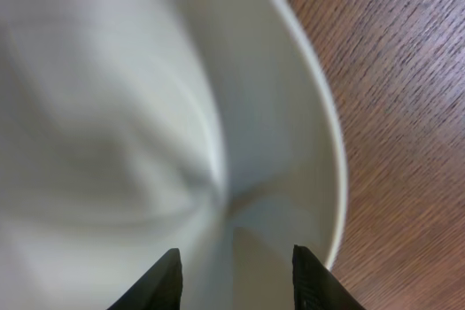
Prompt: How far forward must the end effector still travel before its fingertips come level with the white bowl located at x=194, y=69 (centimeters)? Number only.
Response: 4.3

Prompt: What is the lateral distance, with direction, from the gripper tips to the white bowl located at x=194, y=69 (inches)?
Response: 0.5 to the left

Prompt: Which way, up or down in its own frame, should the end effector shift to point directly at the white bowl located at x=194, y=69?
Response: up

